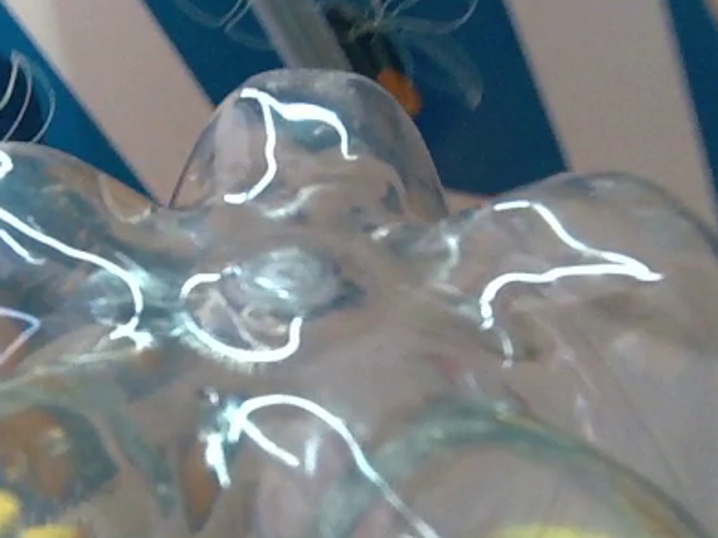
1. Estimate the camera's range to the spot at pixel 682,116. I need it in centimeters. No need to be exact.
54cm.
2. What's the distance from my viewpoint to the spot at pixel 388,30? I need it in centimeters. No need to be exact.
70cm.
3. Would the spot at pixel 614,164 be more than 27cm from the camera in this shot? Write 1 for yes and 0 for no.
1
